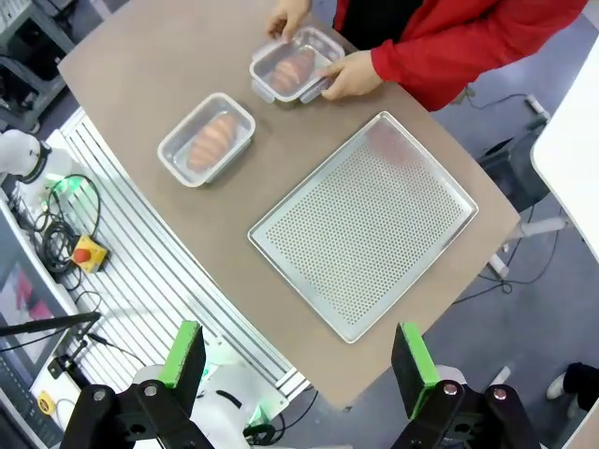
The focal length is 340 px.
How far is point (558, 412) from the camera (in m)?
1.436
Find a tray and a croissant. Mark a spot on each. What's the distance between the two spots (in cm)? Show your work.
Tray: pixel (365, 224), depth: about 68.3 cm
Croissant: pixel (215, 139), depth: about 66.2 cm
Offset in the image plane: about 35.1 cm
Depth offset = 68.3 - 66.2 = 2.1 cm
Distance = sqrt(offset in the image plane^2 + depth offset^2) = sqrt(35.1^2 + 2.1^2) = 35.2 cm
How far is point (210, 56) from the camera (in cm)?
72.8
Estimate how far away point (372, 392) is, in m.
1.514
